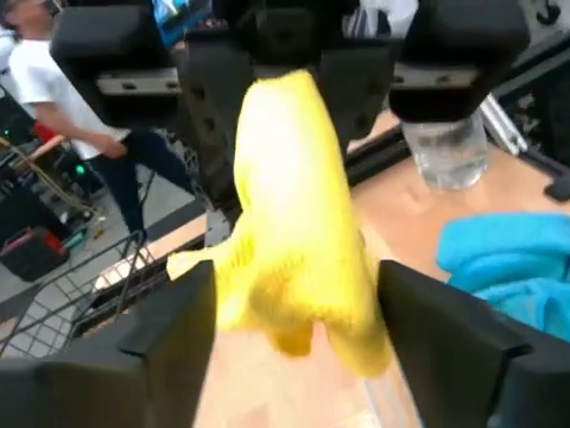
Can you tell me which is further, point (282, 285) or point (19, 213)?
point (19, 213)

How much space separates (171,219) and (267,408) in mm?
2811

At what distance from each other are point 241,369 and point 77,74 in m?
0.374

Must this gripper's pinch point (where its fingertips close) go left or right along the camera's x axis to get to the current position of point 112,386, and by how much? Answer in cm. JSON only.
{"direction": "left", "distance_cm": 2.6}

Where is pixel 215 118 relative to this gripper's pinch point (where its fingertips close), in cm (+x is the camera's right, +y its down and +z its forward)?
(-3.3, -6.0, 4.9)

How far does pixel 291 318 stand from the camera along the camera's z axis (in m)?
0.101

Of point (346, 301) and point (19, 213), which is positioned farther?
point (19, 213)

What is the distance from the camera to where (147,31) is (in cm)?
14.9

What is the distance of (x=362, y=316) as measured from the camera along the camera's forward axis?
96mm

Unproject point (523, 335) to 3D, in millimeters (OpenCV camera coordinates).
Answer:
(40, 20, 66)

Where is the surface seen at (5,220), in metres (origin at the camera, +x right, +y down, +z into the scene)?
(-2.829, 0.066, 3.709)

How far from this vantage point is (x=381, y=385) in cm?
34.9

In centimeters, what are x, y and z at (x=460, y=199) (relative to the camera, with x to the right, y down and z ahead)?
(21.2, -1.8, 47.8)

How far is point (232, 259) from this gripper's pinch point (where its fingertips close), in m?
0.021

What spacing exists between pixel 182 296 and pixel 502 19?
0.150 meters

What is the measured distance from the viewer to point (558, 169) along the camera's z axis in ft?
1.421

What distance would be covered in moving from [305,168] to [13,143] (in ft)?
16.909

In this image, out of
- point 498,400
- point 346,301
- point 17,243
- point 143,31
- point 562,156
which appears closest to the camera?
point 498,400

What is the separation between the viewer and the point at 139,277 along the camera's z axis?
2.265 ft

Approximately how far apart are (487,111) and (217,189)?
0.382m

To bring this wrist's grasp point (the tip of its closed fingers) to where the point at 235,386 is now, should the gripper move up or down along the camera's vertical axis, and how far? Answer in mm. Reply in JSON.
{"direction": "down", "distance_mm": 174}

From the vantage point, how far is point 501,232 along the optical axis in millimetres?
347

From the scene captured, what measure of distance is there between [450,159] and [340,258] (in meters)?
0.422

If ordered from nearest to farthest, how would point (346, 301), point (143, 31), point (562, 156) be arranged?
point (346, 301) < point (143, 31) < point (562, 156)

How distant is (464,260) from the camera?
1.151ft

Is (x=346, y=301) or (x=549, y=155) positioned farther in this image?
(x=549, y=155)

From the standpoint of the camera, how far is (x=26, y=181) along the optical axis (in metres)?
4.002
